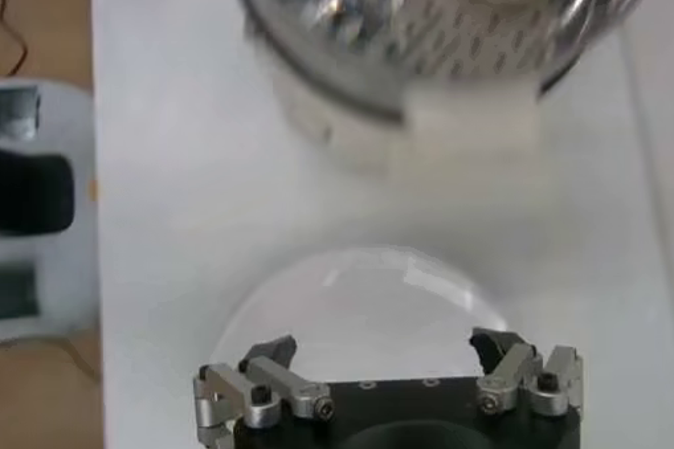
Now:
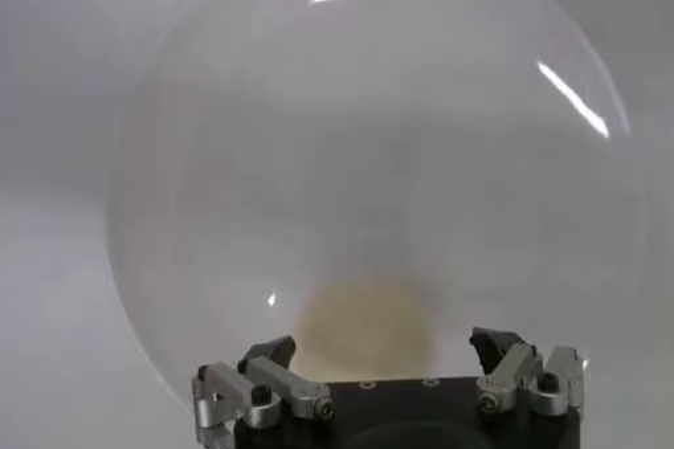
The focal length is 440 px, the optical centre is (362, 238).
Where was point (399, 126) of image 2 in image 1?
[365, 356]
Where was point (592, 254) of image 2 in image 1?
hidden
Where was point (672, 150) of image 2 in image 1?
[542, 321]
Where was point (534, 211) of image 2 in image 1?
hidden
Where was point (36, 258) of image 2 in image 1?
out of view
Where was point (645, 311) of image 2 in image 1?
hidden
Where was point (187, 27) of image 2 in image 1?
[224, 335]
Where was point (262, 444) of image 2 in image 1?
on the gripper
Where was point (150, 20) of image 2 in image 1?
[197, 329]
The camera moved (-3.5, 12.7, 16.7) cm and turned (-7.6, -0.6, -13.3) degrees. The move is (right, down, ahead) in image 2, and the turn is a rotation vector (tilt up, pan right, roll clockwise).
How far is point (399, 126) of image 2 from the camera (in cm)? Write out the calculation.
Match in image 1: (365, 356)
Lens distortion: small
With the camera's turn undone = (365, 356) rotated by (7.6, 0.6, 13.3) degrees = (350, 294)
Parallax in y = 294 - 126 = 168 px
Pixels from centre = 294 - 238 = 56 px
Depth = (focal length × move down - pixels from centre × move ahead) / parallax = (440 × 12.7 - 56 × 16.7) / 168 = (5588 - 935.2) / 168 = 4652.8 / 168 = 27.7 cm
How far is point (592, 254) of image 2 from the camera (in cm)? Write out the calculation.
Match in image 1: hidden, so can't triangulate
Depth by eye ≈ 28.0 cm
